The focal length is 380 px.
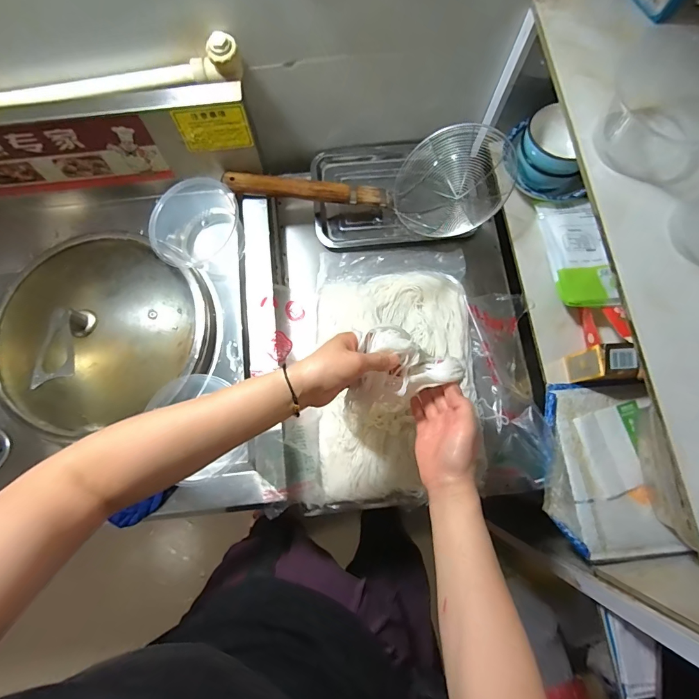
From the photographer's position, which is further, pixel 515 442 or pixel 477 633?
pixel 515 442

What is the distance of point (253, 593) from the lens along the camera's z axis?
1.290ft

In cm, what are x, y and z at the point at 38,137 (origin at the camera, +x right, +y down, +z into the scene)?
(-43.1, -29.4, 53.1)

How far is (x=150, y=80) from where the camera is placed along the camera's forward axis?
0.538 meters

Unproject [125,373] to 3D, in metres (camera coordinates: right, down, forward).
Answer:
(-0.327, 0.035, 0.560)

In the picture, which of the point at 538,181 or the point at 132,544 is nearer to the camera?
the point at 538,181

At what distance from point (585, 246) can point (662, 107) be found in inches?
8.20

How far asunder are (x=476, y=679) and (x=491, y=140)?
801 mm

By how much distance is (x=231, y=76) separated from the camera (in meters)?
0.527

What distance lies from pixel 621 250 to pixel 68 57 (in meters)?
0.823

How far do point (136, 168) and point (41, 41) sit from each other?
0.648ft

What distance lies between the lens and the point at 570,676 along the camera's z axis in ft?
3.013

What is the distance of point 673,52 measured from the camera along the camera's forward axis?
42.5 centimetres

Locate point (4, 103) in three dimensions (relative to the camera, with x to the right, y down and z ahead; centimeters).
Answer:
(-46.7, -33.3, 52.0)

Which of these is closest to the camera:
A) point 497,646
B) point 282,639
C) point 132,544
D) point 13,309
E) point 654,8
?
point 497,646

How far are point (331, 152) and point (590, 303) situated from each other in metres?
0.530

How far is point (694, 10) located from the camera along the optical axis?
1.593ft

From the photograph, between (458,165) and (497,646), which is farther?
(458,165)

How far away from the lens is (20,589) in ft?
0.759

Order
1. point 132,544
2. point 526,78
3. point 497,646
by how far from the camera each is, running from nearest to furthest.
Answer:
point 497,646 < point 526,78 < point 132,544

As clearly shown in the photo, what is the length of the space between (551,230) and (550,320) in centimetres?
15.4

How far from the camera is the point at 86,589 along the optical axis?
1.296 m

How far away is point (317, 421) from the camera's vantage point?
0.626m
